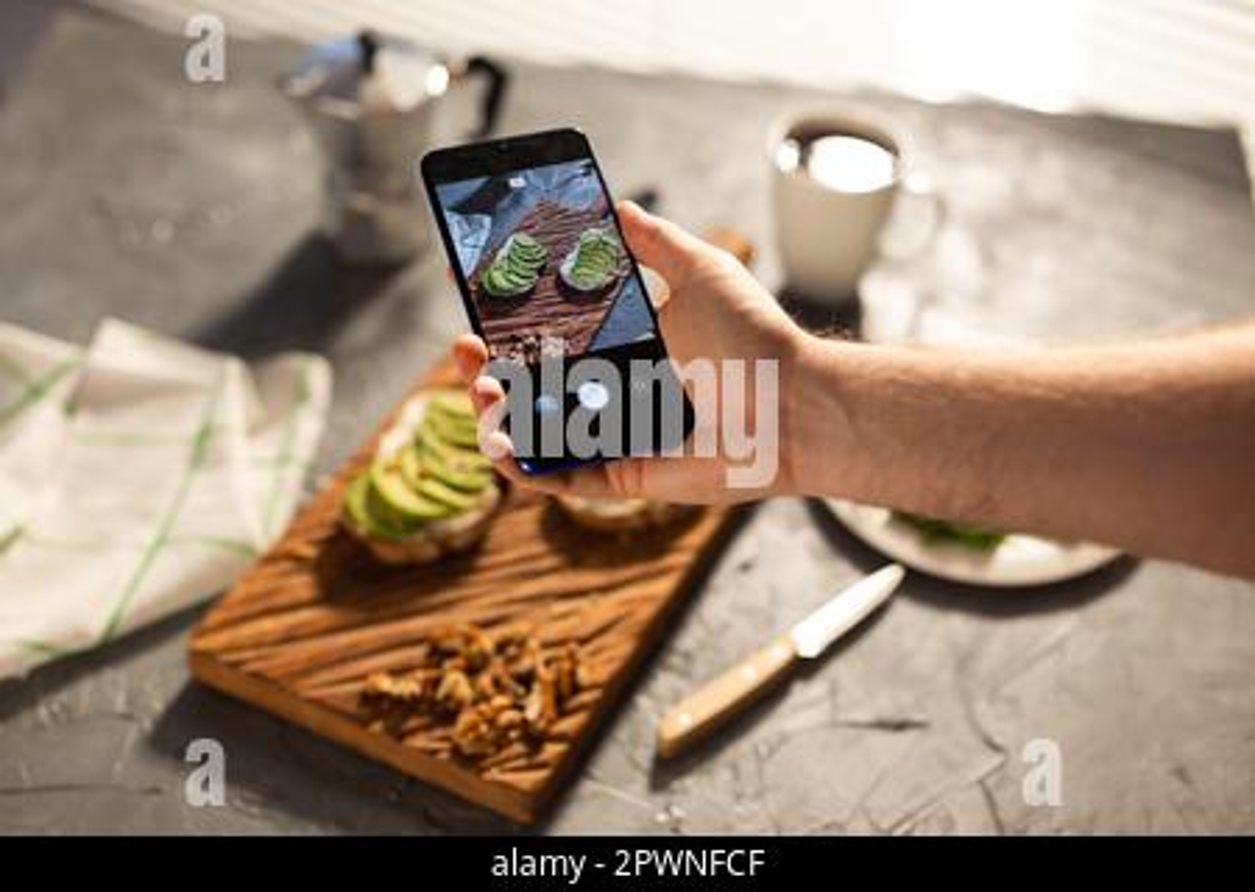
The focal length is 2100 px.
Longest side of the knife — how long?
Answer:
6.0 inches
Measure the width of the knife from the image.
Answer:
0.7 inches
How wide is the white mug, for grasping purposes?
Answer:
4.0 inches
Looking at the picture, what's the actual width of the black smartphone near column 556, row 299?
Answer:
3.2 inches
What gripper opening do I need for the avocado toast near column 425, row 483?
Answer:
2.7 inches
